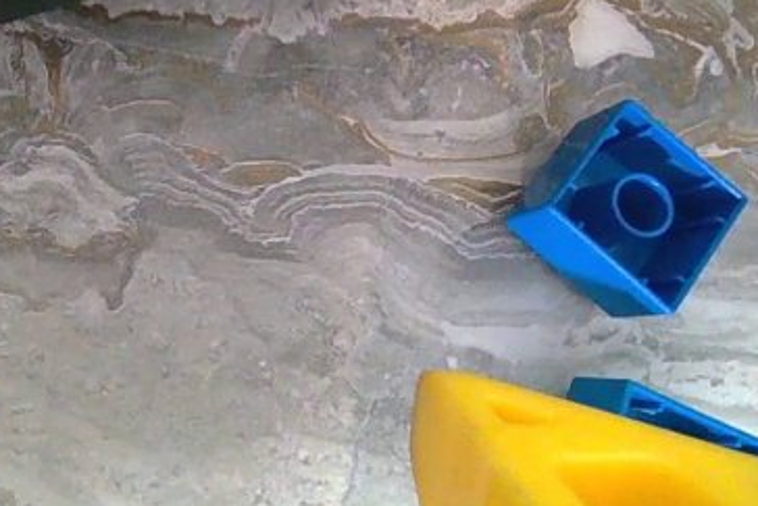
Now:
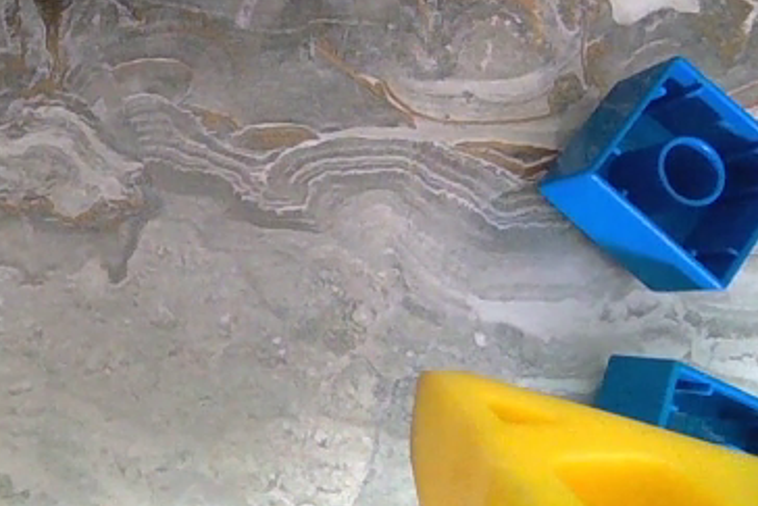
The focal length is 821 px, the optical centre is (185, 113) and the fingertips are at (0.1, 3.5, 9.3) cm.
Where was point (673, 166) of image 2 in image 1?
[625, 200]
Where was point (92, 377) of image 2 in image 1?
[90, 398]
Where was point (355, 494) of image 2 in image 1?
out of view
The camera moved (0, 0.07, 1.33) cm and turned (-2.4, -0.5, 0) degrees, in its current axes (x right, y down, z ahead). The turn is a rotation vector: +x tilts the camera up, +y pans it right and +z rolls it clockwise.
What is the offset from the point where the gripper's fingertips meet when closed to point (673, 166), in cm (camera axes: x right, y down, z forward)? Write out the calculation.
Match in image 1: (625, 200)
Lens distortion: small
Without the rotation = (625, 200) rotated by (2.4, 0.5, 0) degrees = (633, 166)
Shift in x = 633 - 673 = -40 px
Pixels from centre = 633 - 185 = 448 px
Depth = (focal length * move right - pixels from centre * move ahead) / shift = (821 * 0 - 448 * 1.33) / (-40) = (0 - 595.84) / (-40) = -595.84 / (-40) = 14.9 cm
Right of the camera = (x - centre x) * depth / focal length = (673 - 185) * 14.9 / 821 = 8.9 cm
Down from the camera = (y - centre y) * depth / focal length = (166 - 113) * 14.9 / 821 = 1.0 cm
Offset = (right, down, depth) - fingertips = (8.9, 1.0, 14.9) - (0.1, 3.5, 9.3) = (8.8, -2.5, 5.6) cm
Between the fingers? no
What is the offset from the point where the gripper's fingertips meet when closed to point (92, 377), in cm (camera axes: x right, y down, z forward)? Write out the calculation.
Match in image 1: (90, 398)
Lens distortion: small
Without the rotation = (90, 398) rotated by (2.4, 0.5, 0) degrees = (98, 360)
Shift in y = 360 - 377 = -17 px
Pixels from centre = 360 - 113 = 247 px
Depth = (focal length * move down - pixels from centre * move ahead) / shift = (821 * 0.07 - 247 * 1.33) / (-17) = (57.47 - 328.51) / (-17) = -271.04 / (-17) = 15.9 cm
Right of the camera = (x - centre x) * depth / focal length = (92 - 185) * 15.9 / 821 = -1.8 cm
Down from the camera = (y - centre y) * depth / focal length = (377 - 113) * 15.9 / 821 = 5.1 cm
Offset = (right, down, depth) - fingertips = (-1.8, 5.1, 15.9) - (0.1, 3.5, 9.3) = (-1.9, 1.6, 6.6) cm
Between the fingers? no
